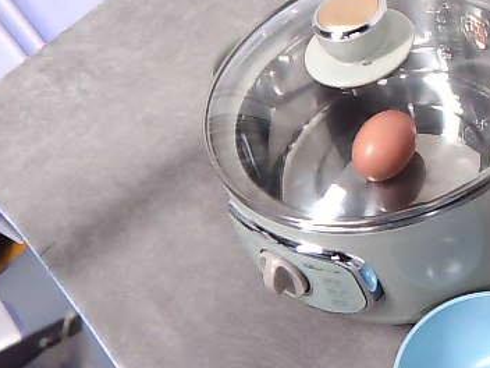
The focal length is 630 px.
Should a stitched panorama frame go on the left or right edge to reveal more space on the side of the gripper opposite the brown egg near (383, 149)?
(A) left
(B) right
(A)

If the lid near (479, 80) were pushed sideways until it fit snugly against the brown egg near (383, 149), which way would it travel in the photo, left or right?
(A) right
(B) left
(B)

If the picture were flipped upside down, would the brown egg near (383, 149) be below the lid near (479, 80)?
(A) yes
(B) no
(B)

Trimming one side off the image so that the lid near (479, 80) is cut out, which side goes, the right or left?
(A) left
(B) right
(B)

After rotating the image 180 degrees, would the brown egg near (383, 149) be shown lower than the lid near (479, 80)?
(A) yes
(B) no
(B)

